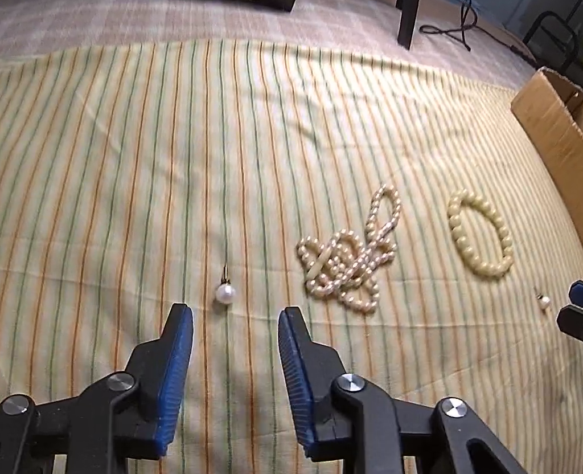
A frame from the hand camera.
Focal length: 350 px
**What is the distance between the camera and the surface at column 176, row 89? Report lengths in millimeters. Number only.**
193

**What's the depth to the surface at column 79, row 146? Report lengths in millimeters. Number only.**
156

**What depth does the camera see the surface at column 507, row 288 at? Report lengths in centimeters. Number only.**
19.8

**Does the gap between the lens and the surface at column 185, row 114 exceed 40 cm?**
No.

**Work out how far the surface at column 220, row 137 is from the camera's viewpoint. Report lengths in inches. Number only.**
7.3

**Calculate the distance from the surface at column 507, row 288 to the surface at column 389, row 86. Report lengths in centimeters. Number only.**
17.3

